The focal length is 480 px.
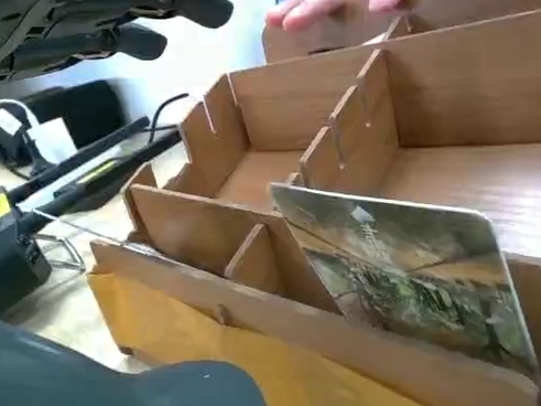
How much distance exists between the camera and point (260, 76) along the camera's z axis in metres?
0.252

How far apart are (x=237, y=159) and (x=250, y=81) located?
4.5 centimetres

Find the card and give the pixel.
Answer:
(411,277)

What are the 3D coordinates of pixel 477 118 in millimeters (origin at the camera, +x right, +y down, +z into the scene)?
(83, -34, 197)

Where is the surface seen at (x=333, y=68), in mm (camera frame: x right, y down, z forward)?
(29, -63, 225)

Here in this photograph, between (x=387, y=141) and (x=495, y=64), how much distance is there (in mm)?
51

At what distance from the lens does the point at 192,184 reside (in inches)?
9.86

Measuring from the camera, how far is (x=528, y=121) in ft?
0.615

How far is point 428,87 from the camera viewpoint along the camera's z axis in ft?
0.661

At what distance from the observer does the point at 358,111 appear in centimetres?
19.3

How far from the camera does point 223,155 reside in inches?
10.45

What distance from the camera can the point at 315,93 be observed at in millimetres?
238

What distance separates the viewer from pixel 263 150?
0.277 metres
